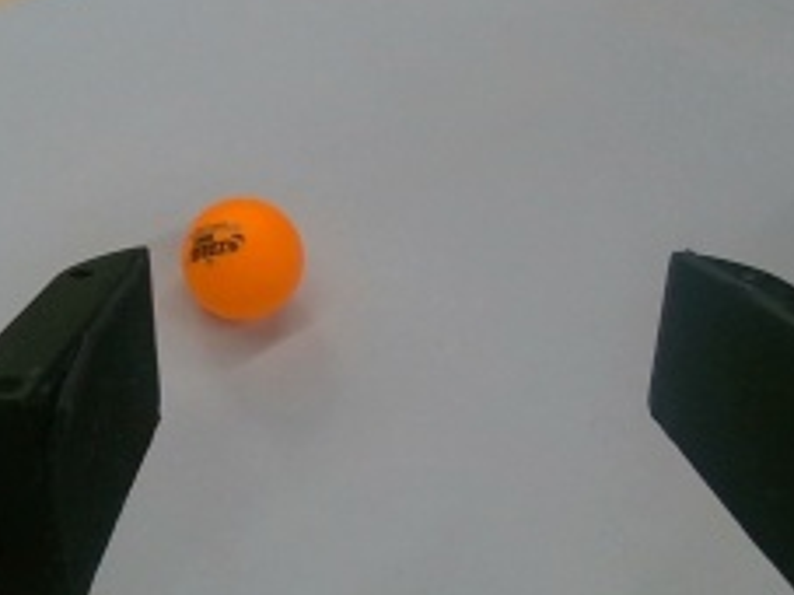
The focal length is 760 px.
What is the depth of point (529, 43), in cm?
39.1
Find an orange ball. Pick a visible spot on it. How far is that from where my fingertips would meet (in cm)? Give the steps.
Where the fingertips would meet: pixel (396, 304), depth ~ 11.2 cm
Orange ball: pixel (243, 246), depth ~ 23.4 cm
Ahead = object depth - fingertip depth = 23.4 - 11.2 = 12.2 cm
Right of the fingertips ~ -3.6 cm
Down from the fingertips ~ -1.6 cm
Straight-line distance = sqrt(ahead**2 + right**2 + down**2) = sqrt(12.2**2 + (-3.6)**2 + (-1.6)**2) = 12.8 cm
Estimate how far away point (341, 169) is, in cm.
31.4
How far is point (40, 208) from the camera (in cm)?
27.8
